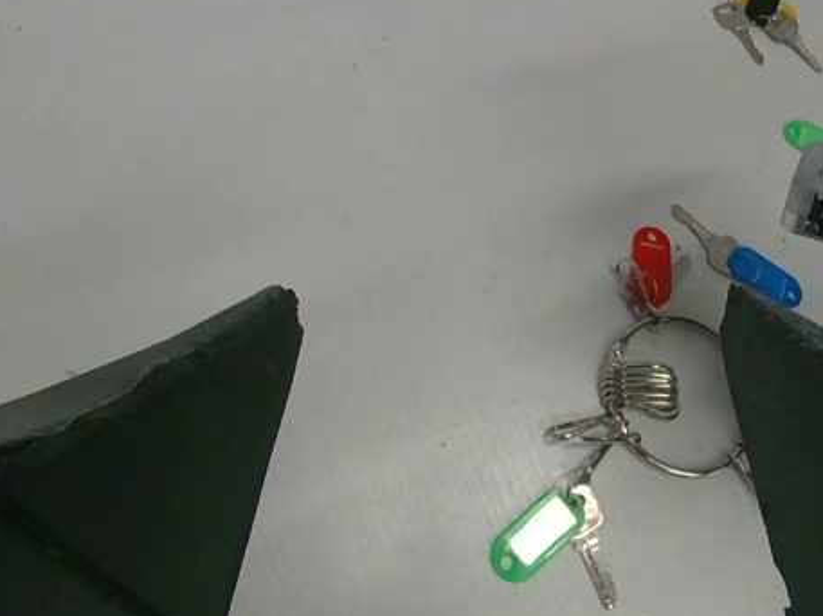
The photo shows the green-tagged key near (550, 523), relative to the blue-tagged key near (737, 262), on the left.
In this shot, the vertical image direction of the green-tagged key near (550, 523) with respect to the blue-tagged key near (737, 262) is down.
